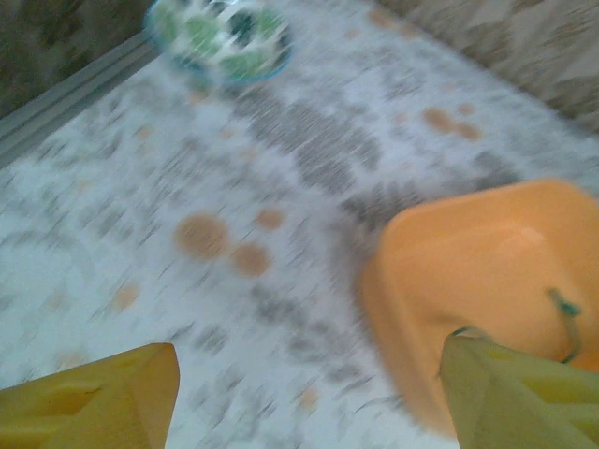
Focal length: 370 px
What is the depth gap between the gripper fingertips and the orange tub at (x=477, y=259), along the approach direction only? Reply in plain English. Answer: 0.217m in the pointing direction.
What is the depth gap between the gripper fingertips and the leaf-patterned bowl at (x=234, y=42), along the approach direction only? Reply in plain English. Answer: 0.332m in the pointing direction.
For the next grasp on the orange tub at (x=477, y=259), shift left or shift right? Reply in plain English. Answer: The orange tub at (x=477, y=259)? right.
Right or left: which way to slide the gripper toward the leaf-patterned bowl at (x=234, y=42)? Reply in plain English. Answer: Left, as far as I can tell.
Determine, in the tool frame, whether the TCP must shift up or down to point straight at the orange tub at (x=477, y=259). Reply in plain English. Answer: Move the gripper down.
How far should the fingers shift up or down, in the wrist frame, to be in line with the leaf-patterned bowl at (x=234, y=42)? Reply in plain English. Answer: Moving 0.078m up aligns it.
